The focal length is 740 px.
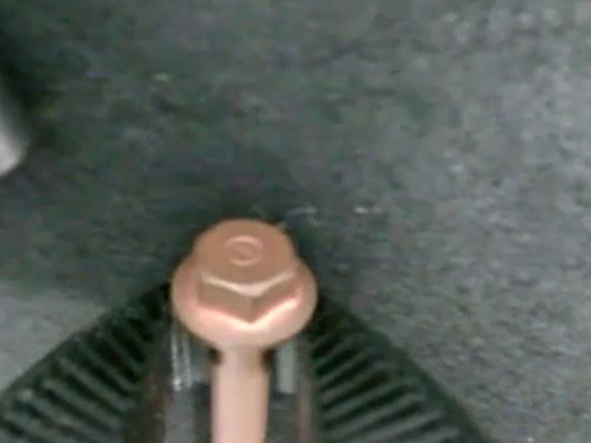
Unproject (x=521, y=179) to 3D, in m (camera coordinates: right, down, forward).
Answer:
(0.033, -0.006, 0.110)

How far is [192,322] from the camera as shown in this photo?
4.24 inches

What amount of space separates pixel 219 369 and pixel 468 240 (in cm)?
4.4

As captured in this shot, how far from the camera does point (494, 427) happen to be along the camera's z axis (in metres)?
0.14

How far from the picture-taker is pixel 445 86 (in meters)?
0.10

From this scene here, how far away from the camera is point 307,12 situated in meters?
0.10

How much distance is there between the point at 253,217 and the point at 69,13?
4.0 cm

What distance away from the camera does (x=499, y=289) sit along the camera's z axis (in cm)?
12.2

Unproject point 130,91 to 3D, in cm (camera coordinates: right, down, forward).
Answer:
(-2.3, -1.8, 10.3)

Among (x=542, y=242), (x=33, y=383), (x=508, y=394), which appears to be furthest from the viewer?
(x=508, y=394)

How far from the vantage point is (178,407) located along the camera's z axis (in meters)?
0.14

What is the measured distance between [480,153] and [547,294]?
0.03 metres

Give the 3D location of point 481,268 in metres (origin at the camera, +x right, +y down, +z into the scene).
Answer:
(0.030, 0.007, 0.120)

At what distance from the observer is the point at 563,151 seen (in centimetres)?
10.7

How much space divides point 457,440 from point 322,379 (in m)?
0.02

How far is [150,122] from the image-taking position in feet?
0.35

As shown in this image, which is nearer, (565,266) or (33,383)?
(33,383)

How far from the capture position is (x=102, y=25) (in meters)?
0.10

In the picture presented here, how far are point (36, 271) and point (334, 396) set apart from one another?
57 millimetres

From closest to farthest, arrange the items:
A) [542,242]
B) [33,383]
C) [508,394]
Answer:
[33,383]
[542,242]
[508,394]

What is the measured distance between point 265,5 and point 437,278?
0.172ft

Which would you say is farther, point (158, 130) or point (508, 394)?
point (508, 394)
